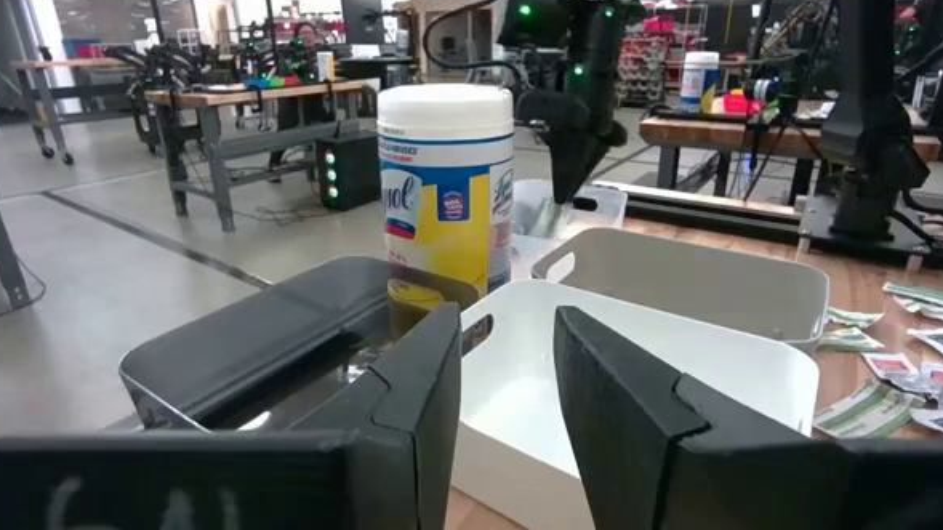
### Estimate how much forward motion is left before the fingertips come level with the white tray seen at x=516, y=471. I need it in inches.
about 4.4 inches

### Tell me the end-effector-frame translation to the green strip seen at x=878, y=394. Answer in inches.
right by 11.4 inches; down by 6.8 inches; forward by 8.7 inches

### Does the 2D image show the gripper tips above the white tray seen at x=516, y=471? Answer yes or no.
yes

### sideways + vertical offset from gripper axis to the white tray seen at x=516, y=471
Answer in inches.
right by 0.6 inches; down by 5.6 inches

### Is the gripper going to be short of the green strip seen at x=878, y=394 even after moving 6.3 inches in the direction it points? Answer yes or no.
yes

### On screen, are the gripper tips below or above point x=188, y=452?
above

